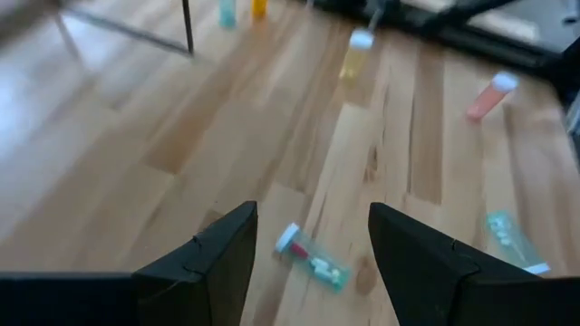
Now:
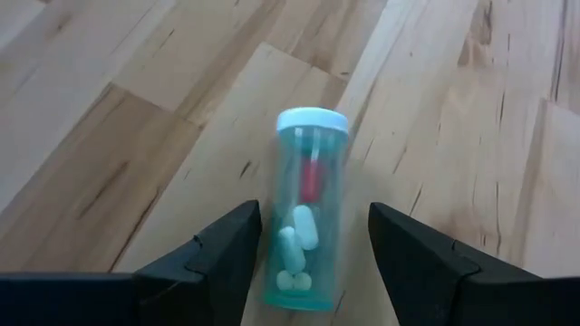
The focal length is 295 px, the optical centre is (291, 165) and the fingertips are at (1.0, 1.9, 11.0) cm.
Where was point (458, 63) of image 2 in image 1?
[363, 181]
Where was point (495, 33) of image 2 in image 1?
[378, 164]
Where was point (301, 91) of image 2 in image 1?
[292, 207]
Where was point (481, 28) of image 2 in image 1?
[372, 162]
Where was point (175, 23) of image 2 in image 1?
[234, 175]
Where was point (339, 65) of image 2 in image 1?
[309, 187]
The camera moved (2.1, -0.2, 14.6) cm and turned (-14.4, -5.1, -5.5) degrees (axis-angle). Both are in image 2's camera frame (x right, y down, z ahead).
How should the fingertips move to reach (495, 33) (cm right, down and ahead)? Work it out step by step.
Same point in image 1: (378, 164)
Lens distortion: small
With the camera's turn undone = (378, 164) rotated by (14.4, 5.1, 5.5) degrees = (414, 97)
Shift in x = 414 − 495 = -81 px
Pixels from centre = 414 − 291 = 123 px
Depth = (focal length × move right − pixels from centre × move ahead) / shift = (295 × 2.1 − 123 × 14.6) / (-81) = (619.5 − 1795.8) / (-81) = -1176.3 / (-81) = 14.5 cm
Right of the camera = (x − centre x) × depth / focal length = (495 − 291) × 14.5 / 295 = 10.0 cm
Down from the camera = (y − centre y) × depth / focal length = (33 − 165) × 14.5 / 295 = -6.5 cm
From the fingertips = (right, down, depth) − fingertips = (10.0, -6.5, 14.5) − (1.0, 1.9, 11.0) = (9.0, -8.4, 3.5) cm
Would the fingertips close on that exact spot? no
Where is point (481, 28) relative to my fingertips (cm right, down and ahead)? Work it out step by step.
Same point in image 1: (372, 162)
Lens distortion: small
With the camera's turn undone = (372, 162) rotated by (14.4, 5.1, 5.5) degrees = (408, 95)
Shift in x = 408 − 481 = -73 px
Pixels from centre = 408 − 291 = 117 px
Depth = (focal length × move right − pixels from centre × move ahead) / shift = (295 × 2.1 − 117 × 14.6) / (-73) = (619.5 − 1708.2) / (-73) = -1088.7 / (-73) = 14.9 cm
Right of the camera = (x − centre x) × depth / focal length = (481 − 291) × 14.9 / 295 = 9.6 cm
Down from the camera = (y − centre y) × depth / focal length = (28 − 165) × 14.9 / 295 = -6.9 cm
From the fingertips = (right, down, depth) − fingertips = (9.6, -6.9, 14.9) − (1.0, 1.9, 11.0) = (8.6, -8.8, 3.9) cm
Would the fingertips close on that exact spot? no
